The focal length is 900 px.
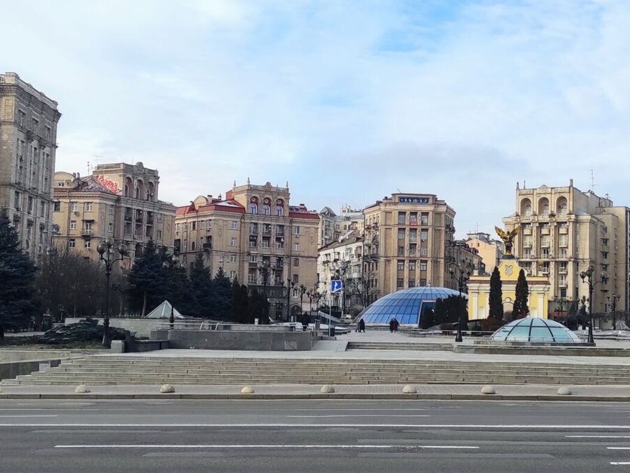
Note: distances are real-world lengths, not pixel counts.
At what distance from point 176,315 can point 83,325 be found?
25.0ft

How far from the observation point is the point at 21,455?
12519 millimetres

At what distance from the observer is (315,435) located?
14441 millimetres

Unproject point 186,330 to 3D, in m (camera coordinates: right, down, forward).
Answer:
(-5.23, 3.85, 37.72)

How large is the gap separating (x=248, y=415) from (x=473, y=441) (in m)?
5.66

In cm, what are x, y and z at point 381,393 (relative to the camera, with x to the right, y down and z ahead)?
(167, 389, 2238)

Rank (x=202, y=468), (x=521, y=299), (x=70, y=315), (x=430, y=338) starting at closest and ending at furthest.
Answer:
(x=202, y=468) → (x=430, y=338) → (x=521, y=299) → (x=70, y=315)

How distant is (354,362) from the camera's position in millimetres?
28635

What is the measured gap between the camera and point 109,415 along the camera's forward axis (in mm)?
18014

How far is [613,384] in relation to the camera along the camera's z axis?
26.1 meters

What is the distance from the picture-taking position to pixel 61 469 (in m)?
11.3

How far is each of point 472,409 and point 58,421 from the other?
8.29 m

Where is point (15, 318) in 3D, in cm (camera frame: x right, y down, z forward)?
(-1466, 405, 4629)

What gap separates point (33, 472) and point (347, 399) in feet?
38.0

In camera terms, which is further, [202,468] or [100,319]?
[100,319]

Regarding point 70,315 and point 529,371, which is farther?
point 70,315

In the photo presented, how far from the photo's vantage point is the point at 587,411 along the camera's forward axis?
18.9 metres

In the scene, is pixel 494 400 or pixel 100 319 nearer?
pixel 494 400

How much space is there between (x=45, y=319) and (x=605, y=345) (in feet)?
125

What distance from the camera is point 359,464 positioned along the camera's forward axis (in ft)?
37.6

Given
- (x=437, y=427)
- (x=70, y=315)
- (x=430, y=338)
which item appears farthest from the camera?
(x=70, y=315)

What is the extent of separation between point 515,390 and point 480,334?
2669cm

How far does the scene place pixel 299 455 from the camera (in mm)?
12228
